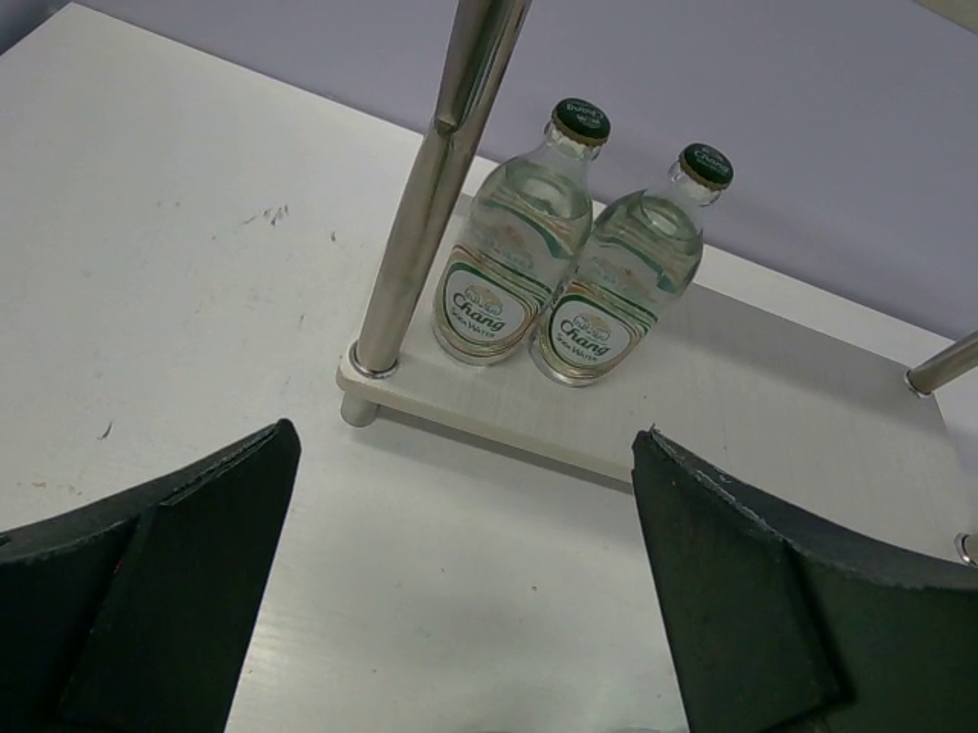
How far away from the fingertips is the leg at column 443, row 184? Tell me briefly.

The leg at column 443, row 184 is 5.3 inches away.

